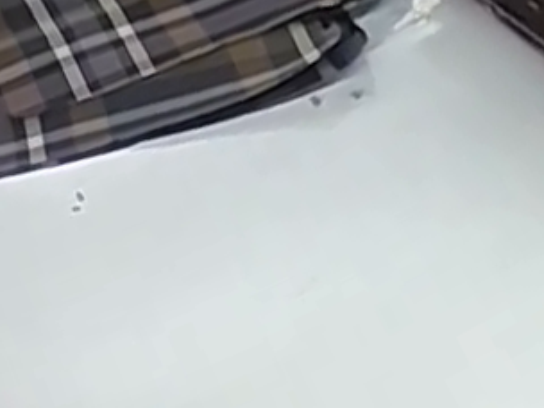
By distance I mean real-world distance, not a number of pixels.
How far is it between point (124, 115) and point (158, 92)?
18 millimetres

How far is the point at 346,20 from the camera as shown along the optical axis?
477 millimetres

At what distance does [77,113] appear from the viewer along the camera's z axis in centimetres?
44.9

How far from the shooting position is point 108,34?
471 millimetres

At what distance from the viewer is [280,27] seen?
1.559ft

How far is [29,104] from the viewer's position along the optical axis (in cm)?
45.1

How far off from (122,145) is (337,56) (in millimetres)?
91

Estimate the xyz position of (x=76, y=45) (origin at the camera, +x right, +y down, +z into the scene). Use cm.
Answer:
(-8.0, -6.5, 46.8)

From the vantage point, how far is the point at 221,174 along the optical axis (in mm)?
417

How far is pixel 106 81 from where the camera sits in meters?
0.46

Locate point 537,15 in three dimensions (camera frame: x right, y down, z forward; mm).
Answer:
(99, -71, 440)

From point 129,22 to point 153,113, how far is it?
2.07 inches

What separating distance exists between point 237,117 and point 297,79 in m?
0.03

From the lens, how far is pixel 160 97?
0.45m

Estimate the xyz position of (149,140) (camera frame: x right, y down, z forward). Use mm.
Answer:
(-47, -24, 440)

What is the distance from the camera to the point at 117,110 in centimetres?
45.1
